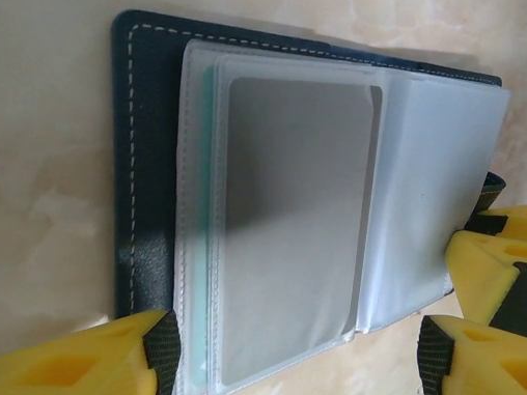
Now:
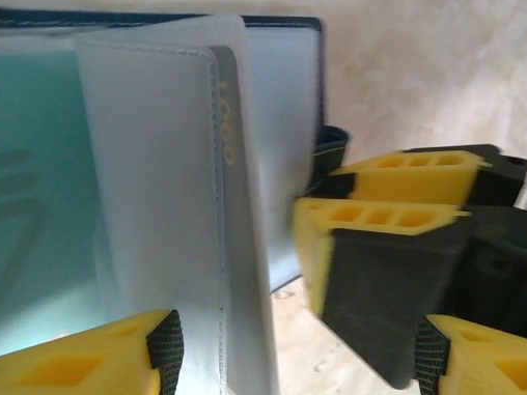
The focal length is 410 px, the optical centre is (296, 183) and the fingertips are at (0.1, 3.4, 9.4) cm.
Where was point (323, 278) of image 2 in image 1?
[496, 301]
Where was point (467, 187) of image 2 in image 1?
out of view
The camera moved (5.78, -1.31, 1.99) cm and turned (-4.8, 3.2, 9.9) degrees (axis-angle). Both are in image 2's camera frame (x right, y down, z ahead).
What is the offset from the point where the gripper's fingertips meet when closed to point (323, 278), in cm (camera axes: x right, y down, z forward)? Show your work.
In image 1: (496, 301)
Lens distortion: small
Without the rotation = (496, 301) rotated by (4.8, -3.2, -9.9) degrees = (479, 230)
Shift in x = 479 − 323 = 156 px
Pixels from centre = 479 − 296 = 183 px
Depth = (focal length × move right − pixels from centre × move ahead) ÷ shift = (410 × 5.78 − 183 × 1.99) ÷ 156 = (2369.8 − 364.17) ÷ 156 = 2005.63 ÷ 156 = 12.9 cm
Right of the camera = (x − centre x) × depth ÷ focal length = (323 − 296) × 12.9 ÷ 410 = 0.8 cm
Down from the camera = (y − centre y) × depth ÷ focal length = (278 − 183) × 12.9 ÷ 410 = 3.0 cm
Offset = (right, down, depth) − fingertips = (0.8, 3.0, 12.9) − (0.1, 3.4, 9.4) = (0.7, -0.4, 3.5) cm
Between the fingers? no
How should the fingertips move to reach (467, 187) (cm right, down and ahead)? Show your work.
In image 1: out of view, so can't triangulate
Estimated depth ≈ 14.5 cm
Right of the camera = (x − centre x) × depth ÷ focal length = (467 − 296) × 14.5 ÷ 410 = 6.0 cm
Down from the camera = (y − centre y) × depth ÷ focal length = (187 − 183) × 14.5 ÷ 410 = 0.1 cm
Offset = (right, down, depth) − fingertips = (6.0, 0.1, 14.5) − (0.1, 3.4, 9.4) = (5.9, -3.3, 5.1) cm
Between the fingers? no
